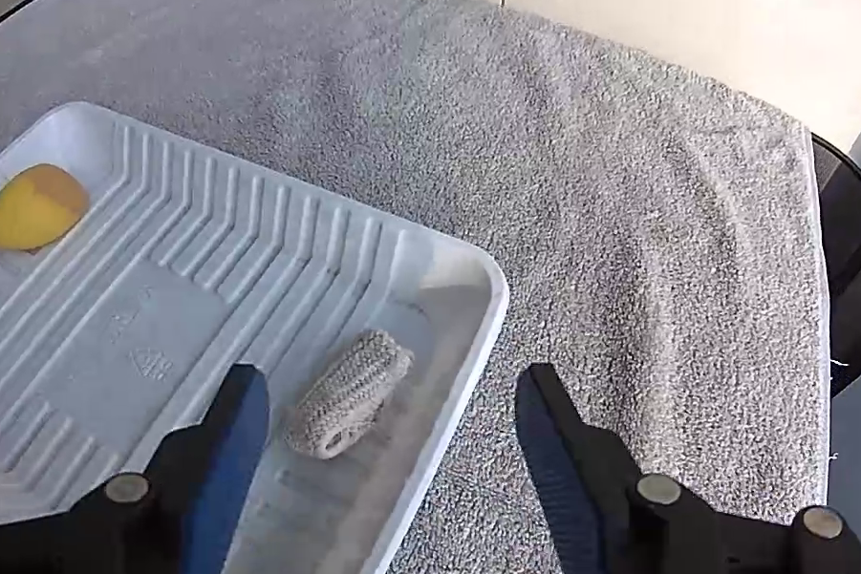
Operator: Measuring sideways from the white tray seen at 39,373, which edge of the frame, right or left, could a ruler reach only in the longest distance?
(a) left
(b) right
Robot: b
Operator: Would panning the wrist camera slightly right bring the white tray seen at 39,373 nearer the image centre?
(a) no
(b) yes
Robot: a
